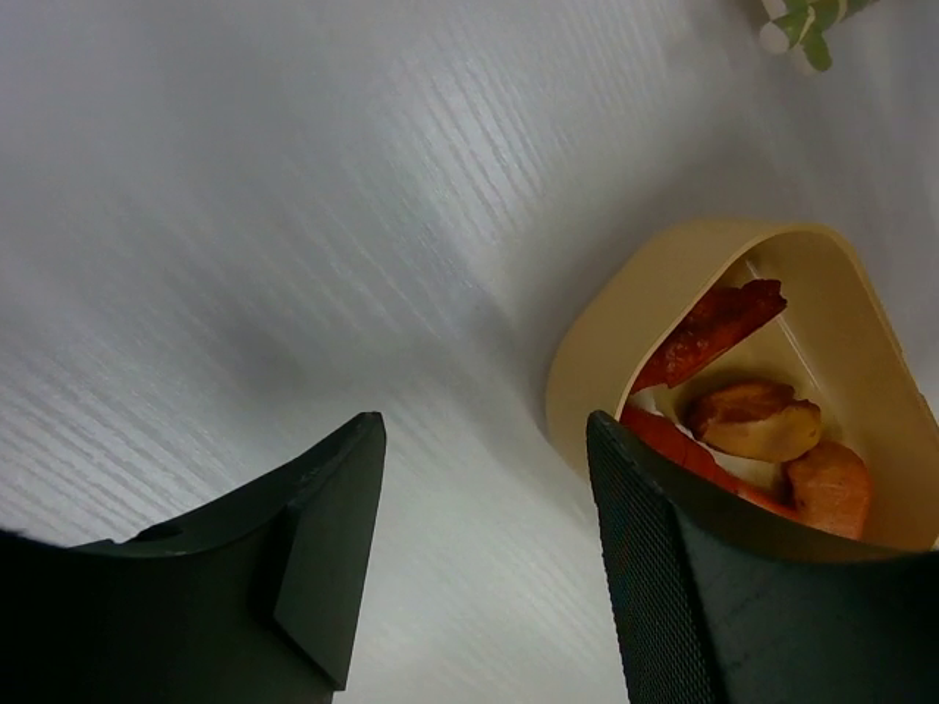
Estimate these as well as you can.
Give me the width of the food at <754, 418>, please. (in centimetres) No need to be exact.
My estimate is 3cm.
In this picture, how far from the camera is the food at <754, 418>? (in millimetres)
Its depth is about 200mm.
